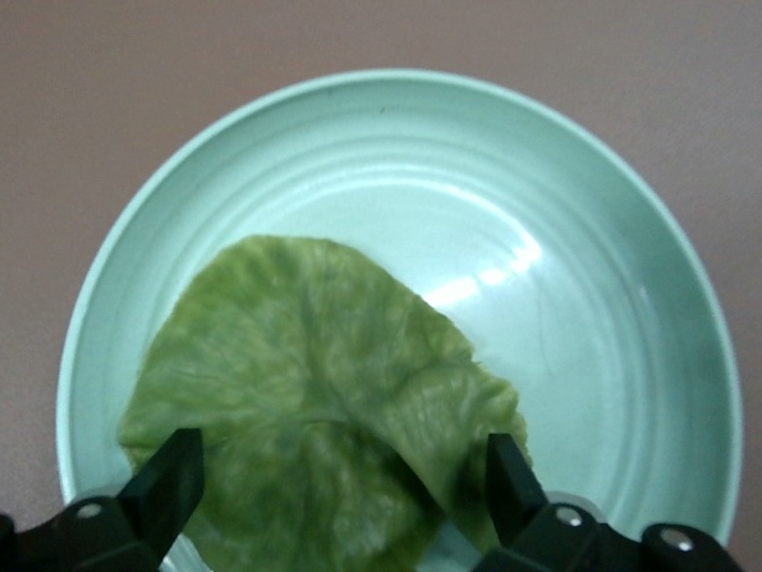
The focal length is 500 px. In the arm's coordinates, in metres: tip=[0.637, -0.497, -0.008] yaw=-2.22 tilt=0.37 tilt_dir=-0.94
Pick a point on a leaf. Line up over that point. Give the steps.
Leaf: at (334, 407)
Going straight down, the gripper lands at: (344, 457)
Error right in the image: about -0.004 m
Error up in the image: about 0.017 m
Image right, in the arm's axes = (cos(yaw), sin(yaw)) = (cos(-2.22), sin(-2.22)) = (-0.605, -0.797)
Image up, in the arm's axes = (-sin(yaw), cos(yaw)) = (0.797, -0.605)
Move = error right * image right + error up * image up = -0.004 * (-0.605, -0.797) + 0.017 * (0.797, -0.605) = (0.016, -0.007) m
Goal = tip + move = (0.637, -0.497) + (0.016, -0.007) = (0.653, -0.504) m
Length of the move = sqrt(0.016^2 + (-0.007)^2) = 0.017 m
Lined up before moving (within 0.02 m)? 0.017 < 0.02, so yes
